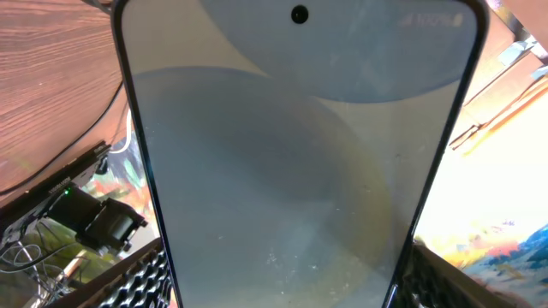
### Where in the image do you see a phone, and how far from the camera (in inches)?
(291,154), 2.8 in

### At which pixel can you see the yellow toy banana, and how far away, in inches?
I can't see the yellow toy banana here.

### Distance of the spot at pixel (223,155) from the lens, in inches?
2.9 in

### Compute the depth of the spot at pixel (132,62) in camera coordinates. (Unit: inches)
2.5 in

